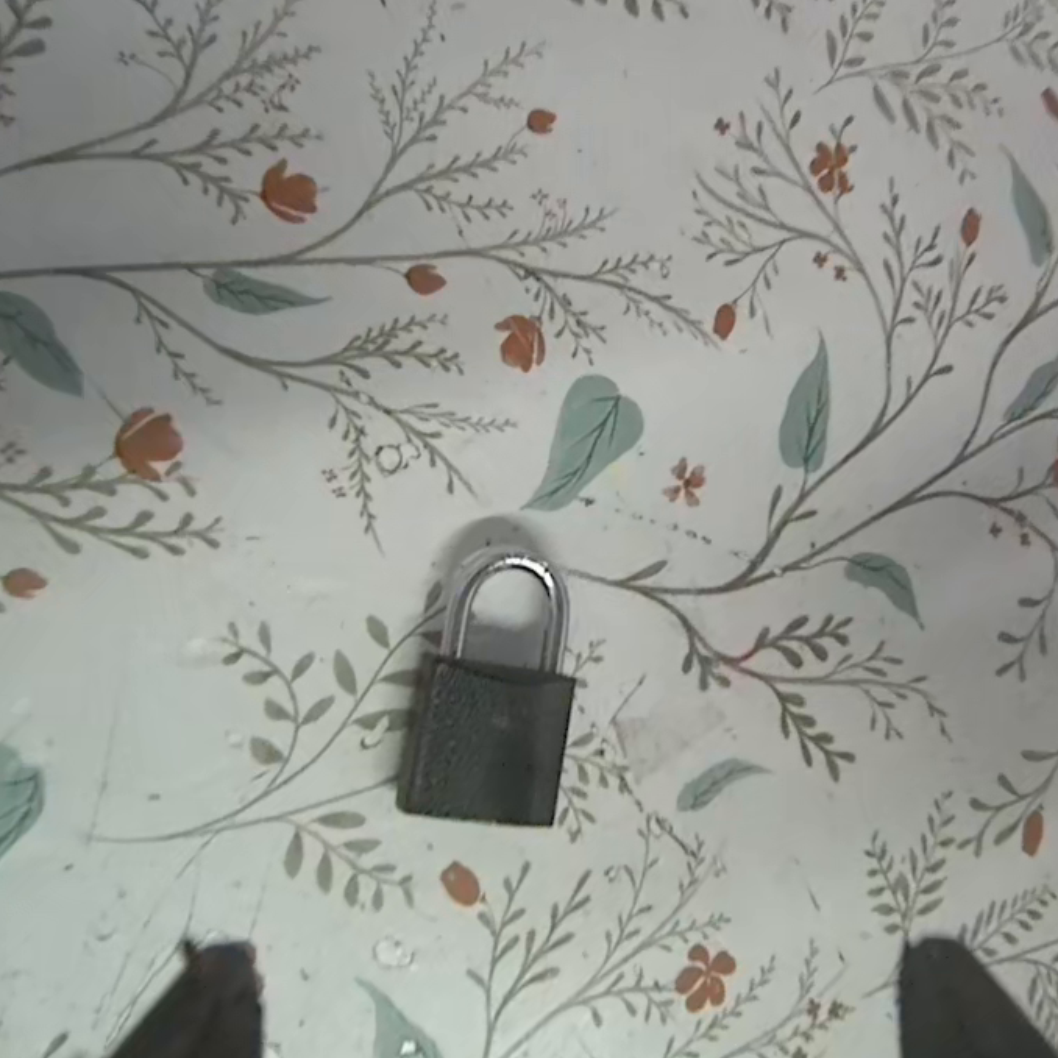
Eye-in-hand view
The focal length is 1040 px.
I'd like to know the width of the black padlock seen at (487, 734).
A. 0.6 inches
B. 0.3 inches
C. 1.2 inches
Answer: C. 1.2 inches
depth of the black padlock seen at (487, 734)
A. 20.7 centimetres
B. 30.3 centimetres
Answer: A. 20.7 centimetres
